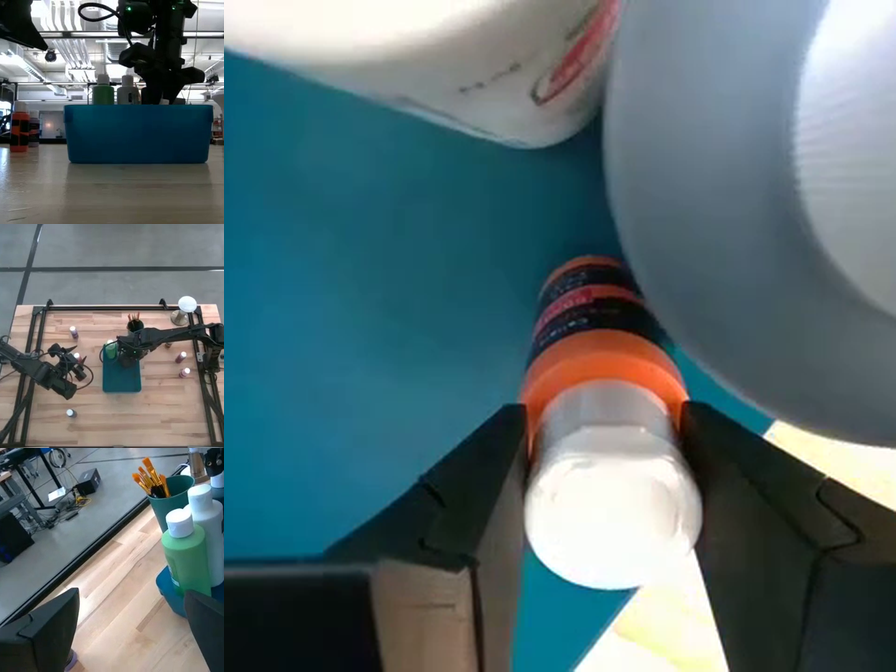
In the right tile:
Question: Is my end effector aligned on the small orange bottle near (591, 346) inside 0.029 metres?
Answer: yes

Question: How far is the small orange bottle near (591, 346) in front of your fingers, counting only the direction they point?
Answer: 0.8 centimetres

